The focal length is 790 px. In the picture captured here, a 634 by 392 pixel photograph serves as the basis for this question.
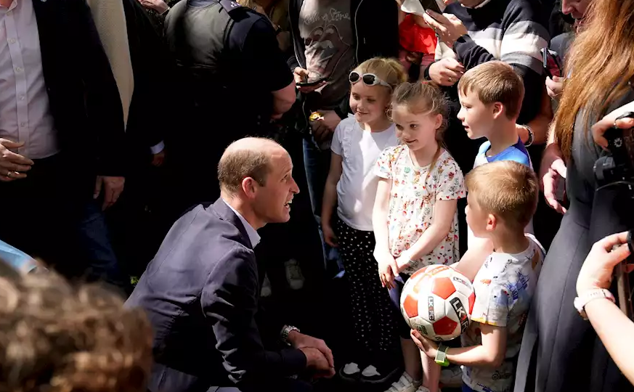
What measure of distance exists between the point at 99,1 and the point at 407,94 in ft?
5.13

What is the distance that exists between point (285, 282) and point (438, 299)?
2.12 metres

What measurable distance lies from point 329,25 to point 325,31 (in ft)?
0.15

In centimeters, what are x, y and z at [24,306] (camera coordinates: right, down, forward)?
(-35, 13, 97)

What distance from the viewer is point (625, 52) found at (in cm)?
225

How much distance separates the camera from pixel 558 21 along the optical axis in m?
4.28

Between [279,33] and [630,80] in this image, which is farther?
[279,33]

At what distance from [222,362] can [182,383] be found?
0.16 m

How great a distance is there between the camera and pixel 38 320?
3.15 feet

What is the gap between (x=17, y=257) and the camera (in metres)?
2.74

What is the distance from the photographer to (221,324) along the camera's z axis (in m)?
2.81

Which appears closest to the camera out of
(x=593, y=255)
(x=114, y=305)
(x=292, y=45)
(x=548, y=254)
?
(x=114, y=305)

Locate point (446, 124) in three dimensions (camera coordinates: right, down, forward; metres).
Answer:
(0.64, -0.35, 3.91)

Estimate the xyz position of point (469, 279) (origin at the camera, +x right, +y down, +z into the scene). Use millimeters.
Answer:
(630, 346, 3257)

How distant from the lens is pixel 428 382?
3836mm

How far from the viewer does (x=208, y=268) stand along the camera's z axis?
2.85 m

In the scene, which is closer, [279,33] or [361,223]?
[361,223]

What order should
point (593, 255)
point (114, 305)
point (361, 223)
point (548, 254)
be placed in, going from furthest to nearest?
point (361, 223) → point (548, 254) → point (593, 255) → point (114, 305)

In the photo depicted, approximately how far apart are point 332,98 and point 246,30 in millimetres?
1014

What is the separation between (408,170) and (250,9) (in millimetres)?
1191

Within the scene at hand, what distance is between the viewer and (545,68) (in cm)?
375

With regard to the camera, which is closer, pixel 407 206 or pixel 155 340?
pixel 155 340

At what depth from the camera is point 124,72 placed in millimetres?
3943
